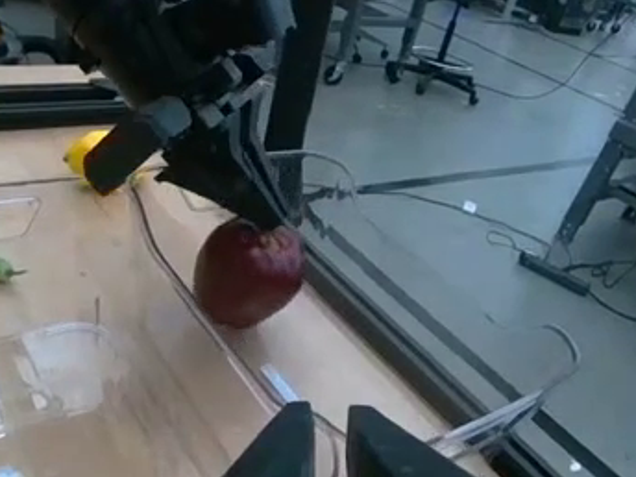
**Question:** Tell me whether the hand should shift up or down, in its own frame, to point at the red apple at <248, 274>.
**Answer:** Down.

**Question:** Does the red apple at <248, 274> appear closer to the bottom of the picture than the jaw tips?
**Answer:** No.

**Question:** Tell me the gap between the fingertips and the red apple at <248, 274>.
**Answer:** 28.9 centimetres.

